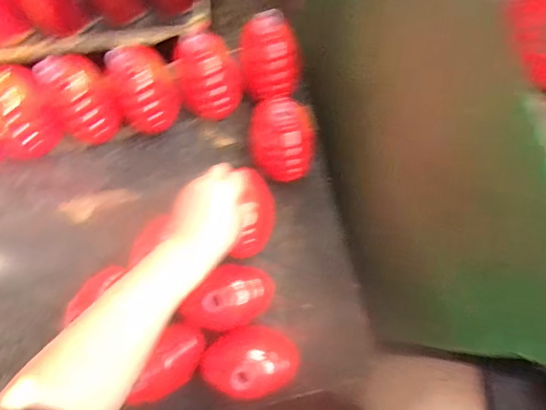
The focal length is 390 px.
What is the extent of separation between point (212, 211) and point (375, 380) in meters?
0.403

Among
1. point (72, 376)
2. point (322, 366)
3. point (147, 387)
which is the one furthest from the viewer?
point (322, 366)

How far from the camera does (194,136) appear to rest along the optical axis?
70.6cm

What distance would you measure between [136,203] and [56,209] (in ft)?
0.470

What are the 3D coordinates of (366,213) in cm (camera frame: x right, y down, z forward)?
(16.4, 1.5, 68.4)

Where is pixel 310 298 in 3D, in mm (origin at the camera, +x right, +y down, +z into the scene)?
(64, 162, 673)

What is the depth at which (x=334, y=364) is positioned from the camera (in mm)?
649

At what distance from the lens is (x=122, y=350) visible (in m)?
0.352

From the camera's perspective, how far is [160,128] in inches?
26.01

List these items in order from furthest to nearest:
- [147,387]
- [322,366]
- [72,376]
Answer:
[322,366] → [147,387] → [72,376]

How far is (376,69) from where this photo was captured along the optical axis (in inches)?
26.02

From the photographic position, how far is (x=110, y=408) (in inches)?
13.51

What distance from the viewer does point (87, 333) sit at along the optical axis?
1.170ft

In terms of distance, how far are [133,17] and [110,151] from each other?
0.821ft

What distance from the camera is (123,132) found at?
0.689 metres

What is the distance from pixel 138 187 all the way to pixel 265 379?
0.405 meters

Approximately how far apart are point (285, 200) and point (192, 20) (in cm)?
36.8

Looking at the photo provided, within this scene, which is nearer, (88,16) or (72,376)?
(72,376)

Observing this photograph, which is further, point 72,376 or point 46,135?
point 46,135

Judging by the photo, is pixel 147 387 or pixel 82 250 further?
pixel 82 250

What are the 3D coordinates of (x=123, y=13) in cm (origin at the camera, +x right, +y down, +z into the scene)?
(-26.9, -34.5, 70.0)

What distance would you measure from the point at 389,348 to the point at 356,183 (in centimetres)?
28.3

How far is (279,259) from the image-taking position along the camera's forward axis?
26.60 inches
